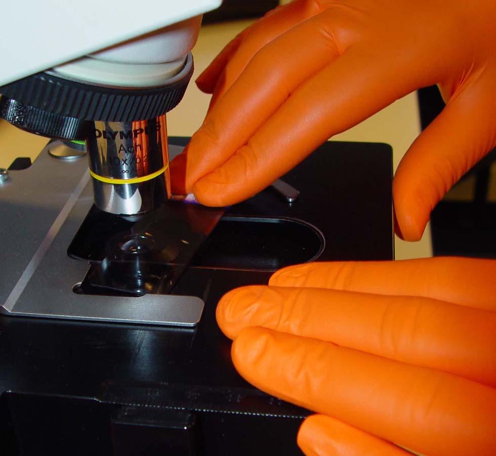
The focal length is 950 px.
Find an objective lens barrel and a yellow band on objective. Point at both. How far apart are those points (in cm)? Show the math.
Objective lens barrel: at (129, 165), depth ≈ 28.5 cm
Yellow band on objective: at (129, 180), depth ≈ 28.8 cm
Offset across the image ≈ 0.4 cm
Depth offset = 28.8 - 28.5 = 0.3 cm
Total distance = √(offset across the image² + depth offset²) = √(0.4² + 0.3²) = 0.5 cm
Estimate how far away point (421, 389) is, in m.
0.267
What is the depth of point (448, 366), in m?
0.275
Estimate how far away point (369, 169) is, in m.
0.392
